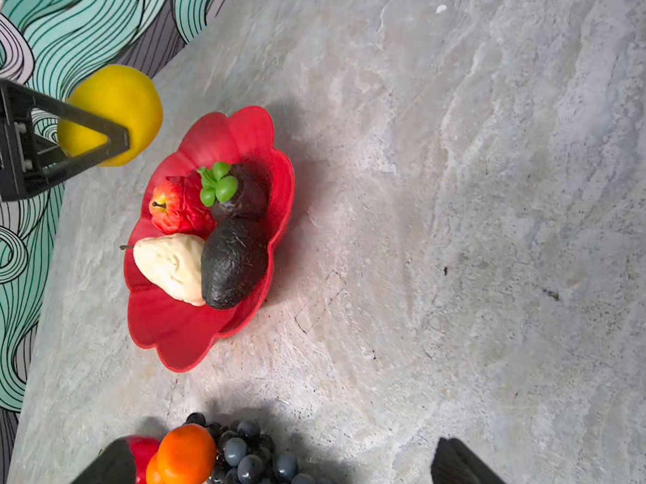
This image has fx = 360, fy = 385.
Prompt: Viewing this image upside down (turned, not mirrored), which side of the yellow lemon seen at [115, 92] is the dark avocado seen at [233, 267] on, right or left?
Response: left

Prompt: Which side of the yellow lemon would I tap, left or right as seen in the image, to move it farther from the dark avocado?
Response: right

Prompt: If the bowl seen at [172, 327] were pushed sideways toward the image's middle, would it go right or left?
Response: right

